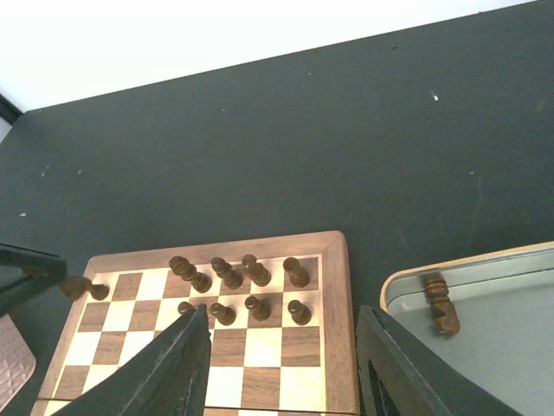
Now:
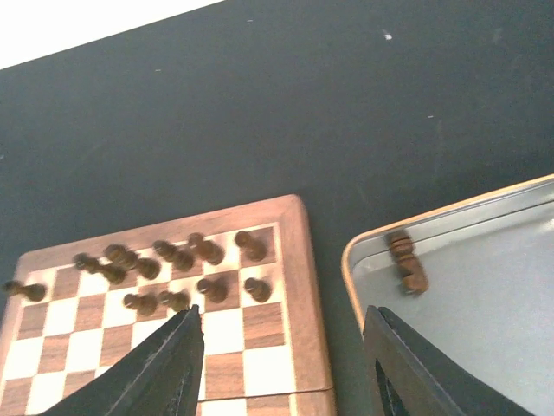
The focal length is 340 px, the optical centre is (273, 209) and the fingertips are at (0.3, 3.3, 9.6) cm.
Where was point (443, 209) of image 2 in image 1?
[478, 257]
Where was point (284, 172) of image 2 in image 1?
[330, 210]
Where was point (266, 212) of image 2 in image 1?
[311, 244]
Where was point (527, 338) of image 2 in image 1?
out of view
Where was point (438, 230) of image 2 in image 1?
[473, 278]
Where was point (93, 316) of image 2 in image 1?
[147, 319]
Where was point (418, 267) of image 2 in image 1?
[451, 310]
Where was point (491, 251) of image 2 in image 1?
[525, 305]
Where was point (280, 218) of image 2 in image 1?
[324, 251]
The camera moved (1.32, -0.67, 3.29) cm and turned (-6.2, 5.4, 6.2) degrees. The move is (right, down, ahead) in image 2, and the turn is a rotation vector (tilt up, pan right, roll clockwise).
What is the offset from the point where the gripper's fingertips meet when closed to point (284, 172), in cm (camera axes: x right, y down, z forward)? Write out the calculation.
Same point in image 1: (330, 210)
Lens distortion: small
Without the rotation = (330, 210) rotated by (6.2, -5.4, -6.2) degrees = (296, 169)
Disparity in x = 296 − 284 = 12 px
Pixels from centre = 296 − 273 = 23 px
Depth = (focal length × move right − pixels from centre × move ahead) / disparity = (340 × 1.32 − 23 × 3.29) / 12 = (448.8 − 75.67) / 12 = 373.13 / 12 = 31.1 cm
Right of the camera = (x − centre x) × depth / focal length = (284 − 273) × 31.1 / 340 = 1.0 cm
Down from the camera = (y − centre y) × depth / focal length = (172 − 209) × 31.1 / 340 = -3.4 cm
Offset = (right, down, depth) − fingertips = (1.0, -3.4, 31.1) − (0.3, 3.3, 9.6) = (0.7, -6.7, 21.5) cm
Between the fingers? no
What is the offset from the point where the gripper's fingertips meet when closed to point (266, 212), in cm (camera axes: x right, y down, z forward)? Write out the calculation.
Same point in image 1: (311, 244)
Lens distortion: small, but the point shifts too little to triangulate reliably
Depth ≈ 27.6 cm
Right of the camera = (x − centre x) × depth / focal length = (266 − 273) × 27.6 / 340 = -0.6 cm
Down from the camera = (y − centre y) × depth / focal length = (212 − 209) × 27.6 / 340 = 0.2 cm
Offset = (right, down, depth) − fingertips = (-0.6, 0.2, 27.6) − (0.3, 3.3, 9.6) = (-0.9, -3.1, 18.0) cm
Between the fingers? no
